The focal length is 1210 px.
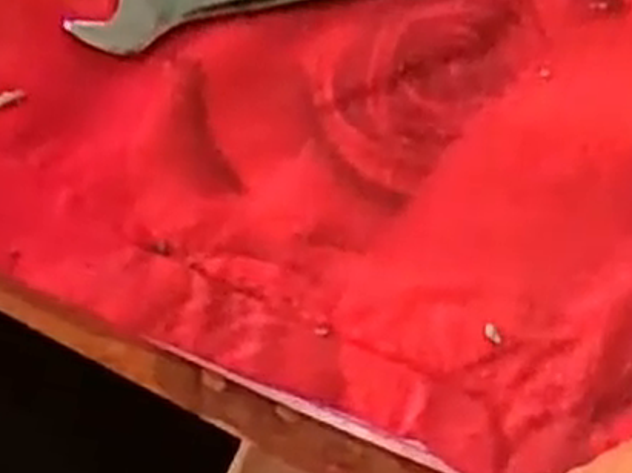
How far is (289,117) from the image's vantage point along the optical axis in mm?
253

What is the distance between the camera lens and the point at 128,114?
0.814 feet

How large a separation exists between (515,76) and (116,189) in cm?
8.8

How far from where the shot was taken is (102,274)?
0.24 metres

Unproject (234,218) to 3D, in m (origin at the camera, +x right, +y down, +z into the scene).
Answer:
(-0.017, -0.004, 0.248)

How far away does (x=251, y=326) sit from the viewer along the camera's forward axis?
0.809 feet

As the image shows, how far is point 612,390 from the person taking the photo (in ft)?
0.83

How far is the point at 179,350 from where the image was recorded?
0.813 feet

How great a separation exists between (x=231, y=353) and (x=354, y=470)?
0.118ft

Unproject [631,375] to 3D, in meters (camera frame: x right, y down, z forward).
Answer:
(0.067, 0.030, 0.256)

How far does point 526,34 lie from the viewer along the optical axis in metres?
0.26

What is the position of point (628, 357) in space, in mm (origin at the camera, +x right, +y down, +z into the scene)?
(67, 26, 256)

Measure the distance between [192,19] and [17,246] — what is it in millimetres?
59

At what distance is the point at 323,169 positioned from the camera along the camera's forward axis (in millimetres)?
253

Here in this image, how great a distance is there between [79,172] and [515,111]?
0.303 feet

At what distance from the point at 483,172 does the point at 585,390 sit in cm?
5.1

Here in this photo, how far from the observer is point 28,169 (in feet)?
0.80

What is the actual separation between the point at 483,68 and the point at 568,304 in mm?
53
